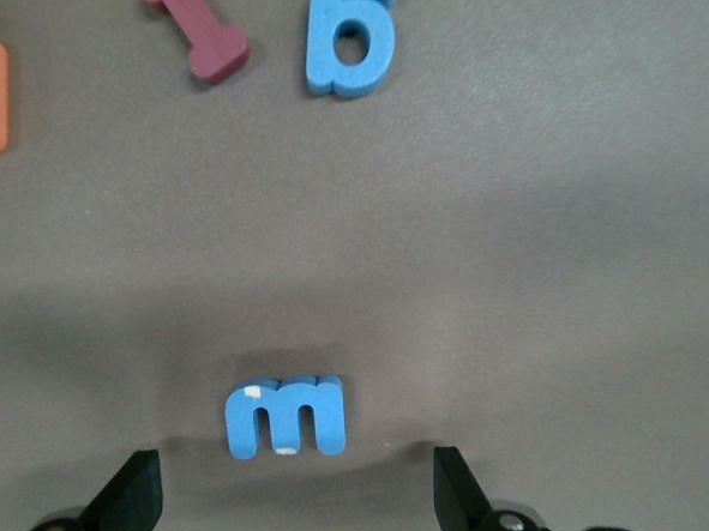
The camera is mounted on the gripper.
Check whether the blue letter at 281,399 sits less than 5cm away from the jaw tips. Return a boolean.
True
